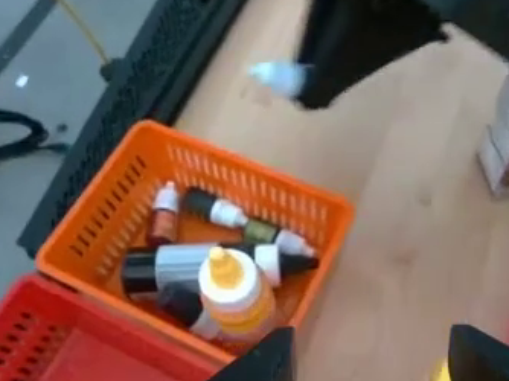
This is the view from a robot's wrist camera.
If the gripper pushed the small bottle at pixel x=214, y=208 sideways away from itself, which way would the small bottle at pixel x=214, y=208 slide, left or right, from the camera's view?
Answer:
Left
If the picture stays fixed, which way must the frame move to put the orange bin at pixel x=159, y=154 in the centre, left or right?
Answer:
Left
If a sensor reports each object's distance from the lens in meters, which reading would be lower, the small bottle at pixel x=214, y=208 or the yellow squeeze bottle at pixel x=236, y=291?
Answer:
The yellow squeeze bottle
